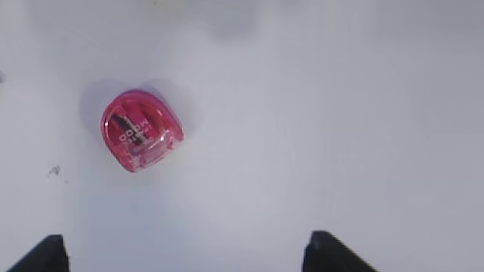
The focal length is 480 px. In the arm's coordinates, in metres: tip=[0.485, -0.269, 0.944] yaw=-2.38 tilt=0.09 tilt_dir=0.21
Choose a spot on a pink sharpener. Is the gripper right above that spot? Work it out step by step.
Pink sharpener: pixel (141, 130)
Spot straight below the gripper: (197, 92)
Gap right in the image ~ -0.029 m
Gap up in the image ~ -0.016 m
Image right, in the arm's axes = (cos(yaw), sin(yaw)) = (cos(-2.38), sin(-2.38)) = (-0.724, -0.690)
Image up, in the arm's axes = (-sin(yaw), cos(yaw)) = (0.690, -0.724)
Move = gap right * image right + gap up * image up = -0.029 * (-0.724, -0.690) + (-0.016) * (0.690, -0.724) = (0.010, 0.032) m
New position = tip + move = (0.485, -0.269) + (0.010, 0.032) = (0.495, -0.237) m
Length of the move = sqrt(0.010**2 + 0.032**2) = 0.034 m
Lined up (within 0.02 m)? 0.034 >= 0.02, so no
